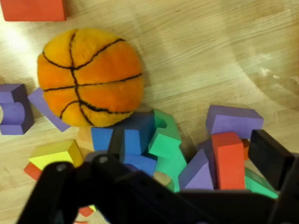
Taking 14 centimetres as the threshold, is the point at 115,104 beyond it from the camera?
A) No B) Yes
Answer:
B) Yes
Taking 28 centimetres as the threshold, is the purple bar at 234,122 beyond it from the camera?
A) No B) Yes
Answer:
B) Yes
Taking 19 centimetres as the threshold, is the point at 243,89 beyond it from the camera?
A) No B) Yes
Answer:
B) Yes
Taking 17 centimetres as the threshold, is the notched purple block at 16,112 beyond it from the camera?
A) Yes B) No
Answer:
A) Yes
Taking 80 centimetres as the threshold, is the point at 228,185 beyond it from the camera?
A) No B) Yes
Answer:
A) No
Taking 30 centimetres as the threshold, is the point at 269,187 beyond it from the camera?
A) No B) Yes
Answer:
B) Yes
